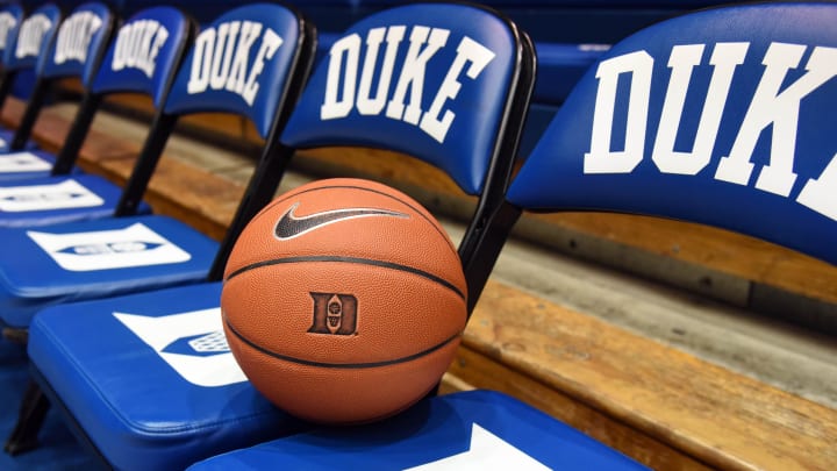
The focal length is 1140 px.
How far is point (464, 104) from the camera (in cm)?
134.9
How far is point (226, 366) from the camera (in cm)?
124.3
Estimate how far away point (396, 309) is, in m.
1.11
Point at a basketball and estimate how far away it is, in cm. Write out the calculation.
Location: (344, 300)
Edge pixels: (337, 421), (349, 179)
Span in the image = √((349 − 337)² + (421 − 179)²) = 242 px
Physical span ≈ 23.8 cm
Distance from the camera = focal length × physical span ÷ span in the image = 1140 × 23.8 ÷ 242 = 112.1 cm
